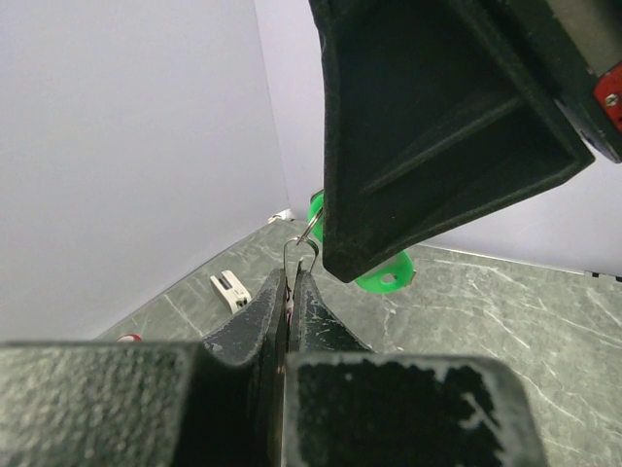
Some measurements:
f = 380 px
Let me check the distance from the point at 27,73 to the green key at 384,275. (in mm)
564

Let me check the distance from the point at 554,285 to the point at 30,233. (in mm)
759

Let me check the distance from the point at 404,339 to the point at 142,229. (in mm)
471

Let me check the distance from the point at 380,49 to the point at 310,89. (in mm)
728

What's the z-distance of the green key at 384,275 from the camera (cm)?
15.3

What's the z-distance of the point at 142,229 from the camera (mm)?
662

